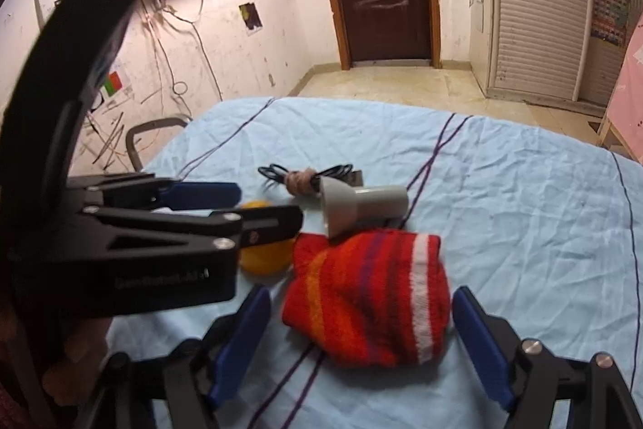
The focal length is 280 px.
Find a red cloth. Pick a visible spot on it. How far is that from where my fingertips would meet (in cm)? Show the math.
Where the fingertips would meet: pixel (362, 297), depth ≈ 12.9 cm
Red cloth: pixel (369, 298), depth ≈ 11.2 cm
Forward = object depth − fingertip depth = 11.2 − 12.9 = -1.7 cm
Right of the fingertips ≈ 0.3 cm
Down from the fingertips ≈ -0.5 cm
Total distance = √(forward² + right² + down²) = √((-1.7)² + 0.3² + (-0.5)²) = 1.8 cm
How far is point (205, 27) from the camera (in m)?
0.954
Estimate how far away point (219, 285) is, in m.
0.079
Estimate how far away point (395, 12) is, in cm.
186.0
